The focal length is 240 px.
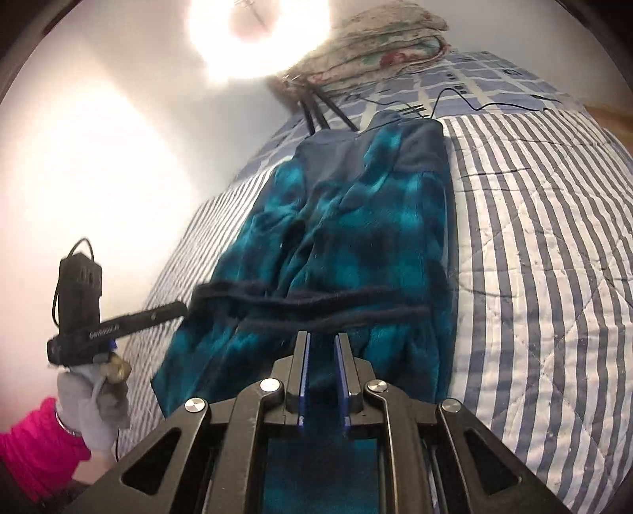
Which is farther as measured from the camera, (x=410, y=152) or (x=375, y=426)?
(x=410, y=152)

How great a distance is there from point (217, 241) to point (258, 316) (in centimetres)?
27.8

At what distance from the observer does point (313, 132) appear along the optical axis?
1.650ft

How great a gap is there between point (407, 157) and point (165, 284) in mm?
522

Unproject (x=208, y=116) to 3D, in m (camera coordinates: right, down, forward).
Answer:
(-0.342, -0.478, 0.589)

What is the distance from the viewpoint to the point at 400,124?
0.914 ft

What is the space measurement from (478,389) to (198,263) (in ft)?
1.514

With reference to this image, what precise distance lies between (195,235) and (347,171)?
403 mm

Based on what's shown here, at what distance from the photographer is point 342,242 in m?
0.214

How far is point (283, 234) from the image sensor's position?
0.272m

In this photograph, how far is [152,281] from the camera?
489 mm

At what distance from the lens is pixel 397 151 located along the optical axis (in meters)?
0.255

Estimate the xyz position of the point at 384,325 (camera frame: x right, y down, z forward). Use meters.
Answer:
(0.044, 0.036, 0.155)

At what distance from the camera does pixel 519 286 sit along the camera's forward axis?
0.140 metres

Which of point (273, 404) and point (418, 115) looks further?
point (418, 115)

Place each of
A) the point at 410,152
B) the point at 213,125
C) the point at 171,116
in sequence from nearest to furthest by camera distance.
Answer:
the point at 410,152 < the point at 171,116 < the point at 213,125

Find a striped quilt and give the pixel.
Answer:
[546, 245]

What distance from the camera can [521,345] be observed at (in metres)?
0.119
